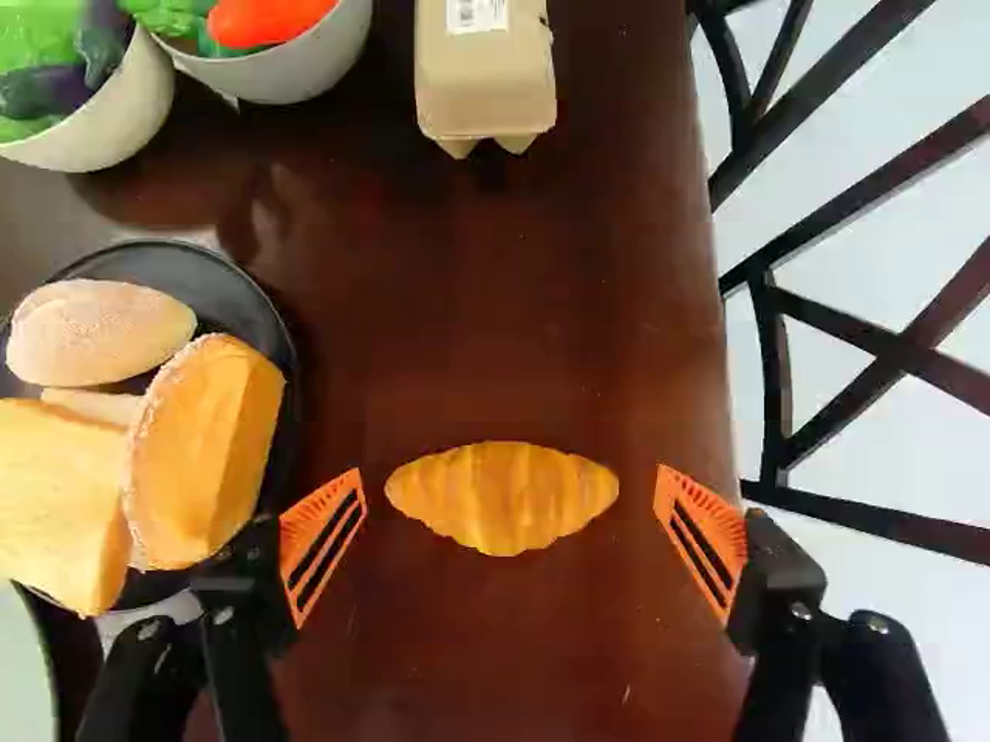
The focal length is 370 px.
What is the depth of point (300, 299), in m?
0.280
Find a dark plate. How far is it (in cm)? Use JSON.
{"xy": [225, 297], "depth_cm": 27.0}
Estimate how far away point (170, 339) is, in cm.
24.8
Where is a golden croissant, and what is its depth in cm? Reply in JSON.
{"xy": [503, 498], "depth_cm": 21.0}
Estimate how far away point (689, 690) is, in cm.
23.5
